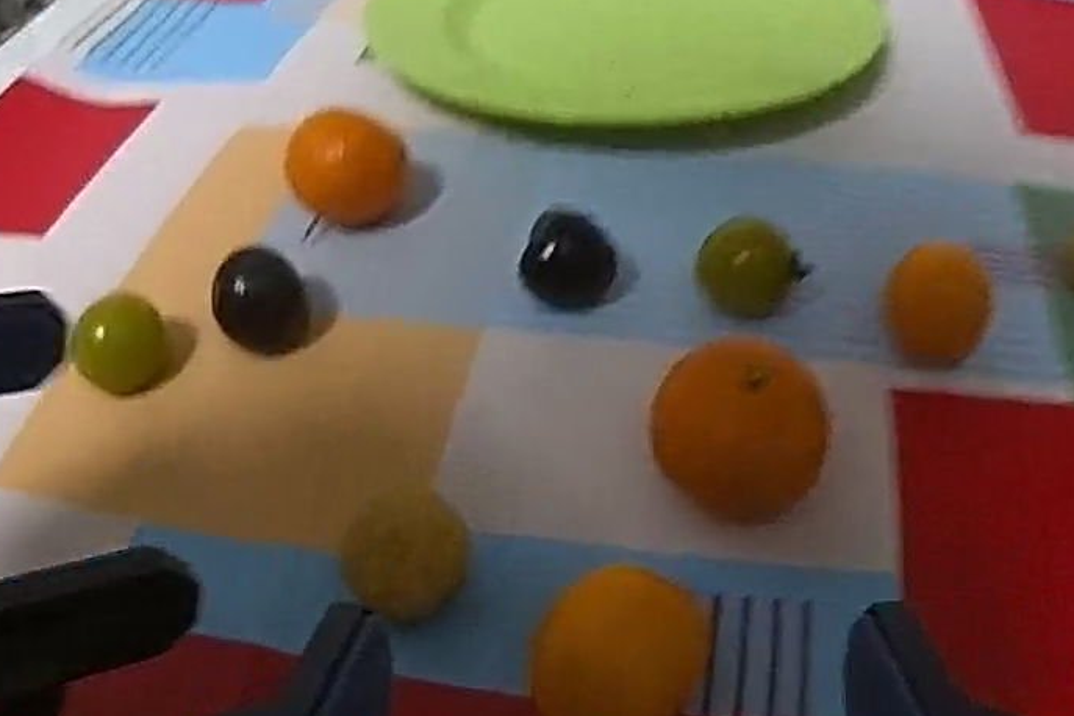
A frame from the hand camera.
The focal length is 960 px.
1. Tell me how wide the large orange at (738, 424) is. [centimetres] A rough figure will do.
4 cm
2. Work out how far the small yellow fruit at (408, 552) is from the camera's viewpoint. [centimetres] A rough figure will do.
19 cm
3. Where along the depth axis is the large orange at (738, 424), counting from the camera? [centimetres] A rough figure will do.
20 cm
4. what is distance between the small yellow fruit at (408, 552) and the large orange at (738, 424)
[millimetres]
74 mm
